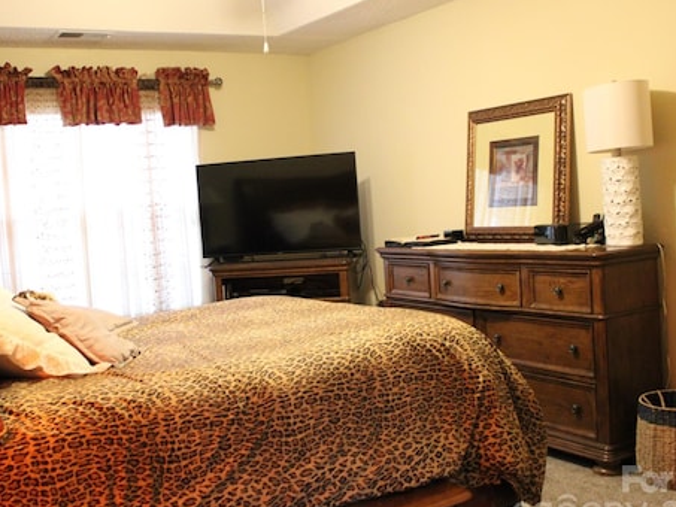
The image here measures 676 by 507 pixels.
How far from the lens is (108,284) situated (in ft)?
16.5

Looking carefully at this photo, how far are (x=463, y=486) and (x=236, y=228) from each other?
3.29 m

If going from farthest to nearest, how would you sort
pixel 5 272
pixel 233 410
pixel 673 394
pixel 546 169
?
1. pixel 5 272
2. pixel 546 169
3. pixel 673 394
4. pixel 233 410

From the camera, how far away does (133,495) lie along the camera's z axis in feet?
5.75

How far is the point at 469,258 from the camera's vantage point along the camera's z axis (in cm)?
373

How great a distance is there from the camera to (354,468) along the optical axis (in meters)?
2.07

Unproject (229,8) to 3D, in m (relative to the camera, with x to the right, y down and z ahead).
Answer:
(-0.74, -1.66, 4.95)

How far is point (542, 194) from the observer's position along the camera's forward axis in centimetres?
393

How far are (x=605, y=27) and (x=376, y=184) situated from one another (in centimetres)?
202

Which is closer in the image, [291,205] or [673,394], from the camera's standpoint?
[673,394]

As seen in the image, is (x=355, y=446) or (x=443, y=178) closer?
(x=355, y=446)

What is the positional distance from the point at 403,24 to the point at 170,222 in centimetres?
211

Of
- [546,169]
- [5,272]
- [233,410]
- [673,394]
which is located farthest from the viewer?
[5,272]

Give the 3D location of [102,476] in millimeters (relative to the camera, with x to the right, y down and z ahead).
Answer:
(-548, 518, 1713)

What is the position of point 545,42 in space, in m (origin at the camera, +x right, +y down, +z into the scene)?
(1.08, -1.11, 3.93)

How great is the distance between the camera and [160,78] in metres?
5.13

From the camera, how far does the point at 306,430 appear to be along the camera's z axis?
6.56 feet

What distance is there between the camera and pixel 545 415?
11.4 ft

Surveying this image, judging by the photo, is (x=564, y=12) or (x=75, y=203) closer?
(x=564, y=12)

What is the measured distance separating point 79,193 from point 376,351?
11.0ft

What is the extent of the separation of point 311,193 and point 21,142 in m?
1.94

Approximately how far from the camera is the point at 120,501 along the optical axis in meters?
1.73

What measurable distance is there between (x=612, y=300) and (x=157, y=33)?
3242 millimetres
